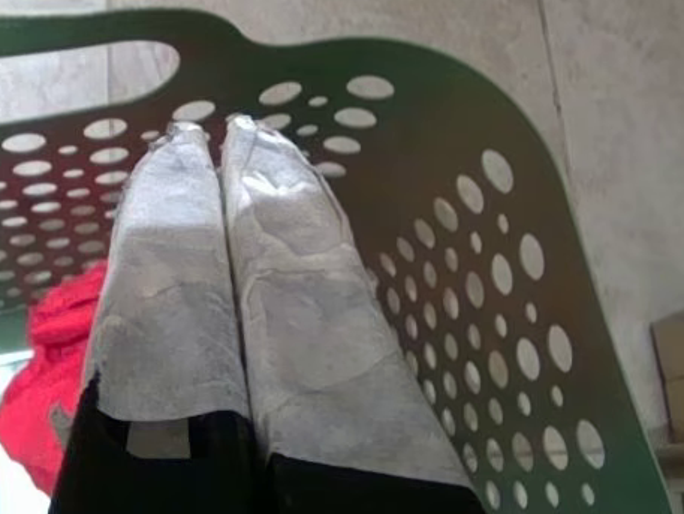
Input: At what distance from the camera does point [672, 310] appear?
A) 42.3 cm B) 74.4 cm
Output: B
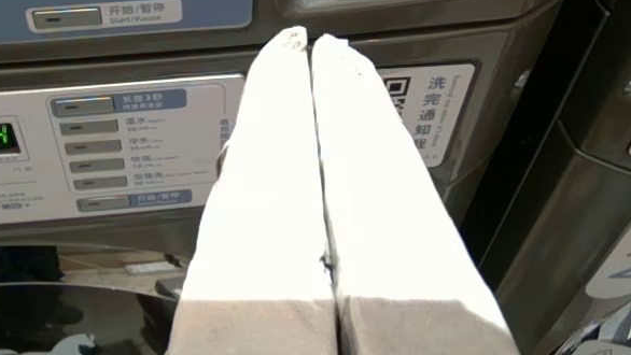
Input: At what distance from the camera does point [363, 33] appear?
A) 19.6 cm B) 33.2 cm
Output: B
